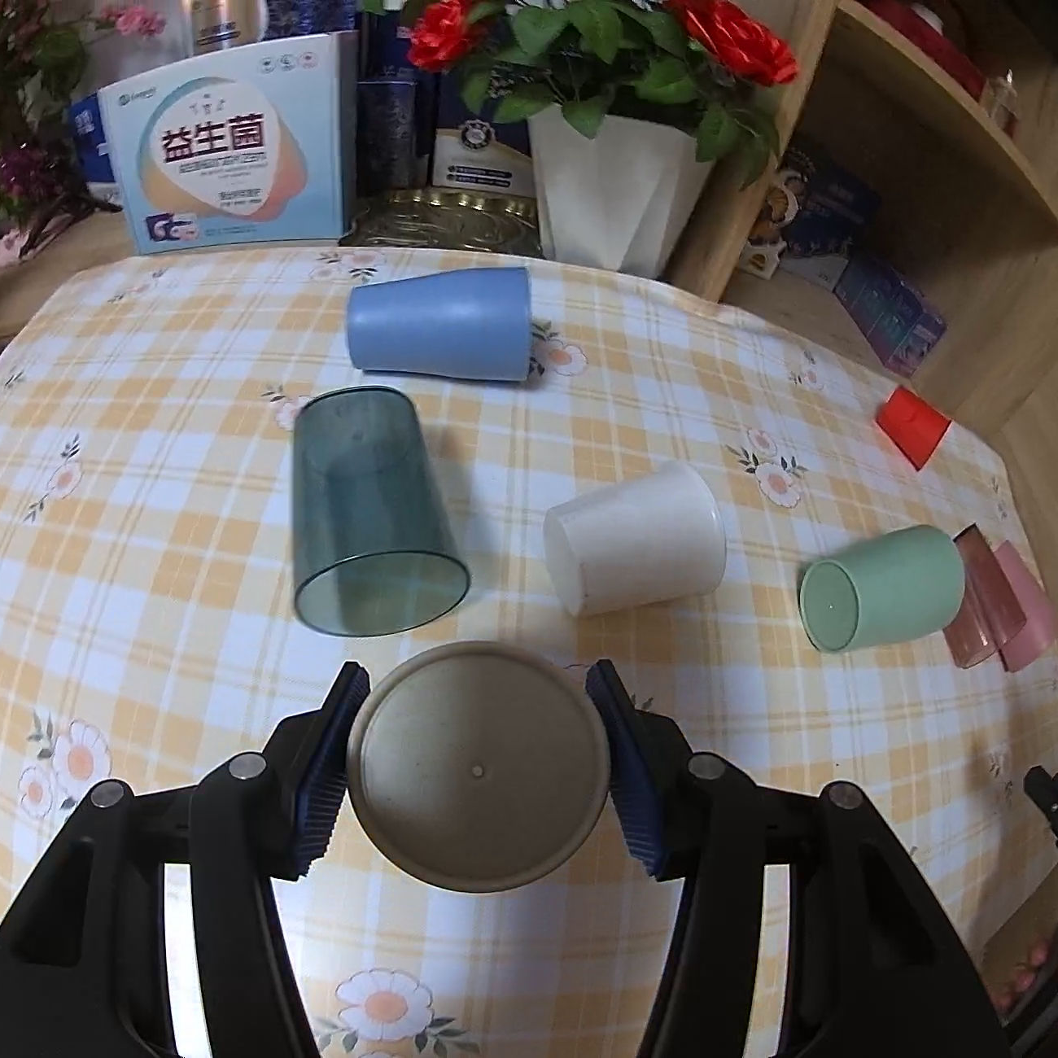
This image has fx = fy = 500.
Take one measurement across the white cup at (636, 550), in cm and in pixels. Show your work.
Physical size ≈ 5.4 cm
Endpoints: (615, 485), (654, 602)
Size in pixels = √((654 - 615)² + (602 - 485)²) = 123 px
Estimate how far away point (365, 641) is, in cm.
21.8
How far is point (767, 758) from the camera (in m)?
0.205
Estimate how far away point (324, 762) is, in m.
0.083
